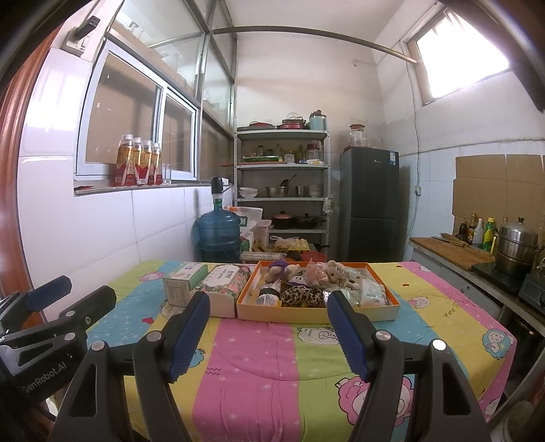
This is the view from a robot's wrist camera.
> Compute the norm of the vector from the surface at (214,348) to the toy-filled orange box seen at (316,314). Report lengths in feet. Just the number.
0.6
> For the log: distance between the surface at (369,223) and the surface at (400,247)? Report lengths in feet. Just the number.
1.9
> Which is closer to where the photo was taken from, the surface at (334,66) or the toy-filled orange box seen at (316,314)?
toy-filled orange box seen at (316,314)
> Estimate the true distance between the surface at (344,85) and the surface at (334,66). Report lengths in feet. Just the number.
1.1
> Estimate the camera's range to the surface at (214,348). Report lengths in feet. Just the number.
0.9
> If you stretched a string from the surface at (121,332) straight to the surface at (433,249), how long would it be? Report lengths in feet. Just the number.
4.5
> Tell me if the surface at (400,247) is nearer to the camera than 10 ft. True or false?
true
